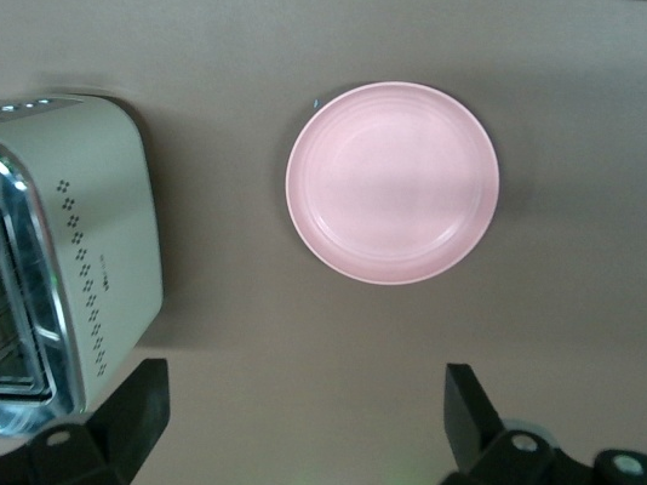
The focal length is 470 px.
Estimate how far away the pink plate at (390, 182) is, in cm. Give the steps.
Real size ≈ 19.9 cm
Edges: (286, 183), (497, 183)
Size in pixels = 497 − 286 = 211 px
Distance from the camera = focal length × real size / size in pixels = 470 × 19.9 / 211 = 44.3 cm
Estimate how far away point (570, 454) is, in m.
0.567
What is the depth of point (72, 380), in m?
0.347
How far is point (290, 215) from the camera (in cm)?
48.1
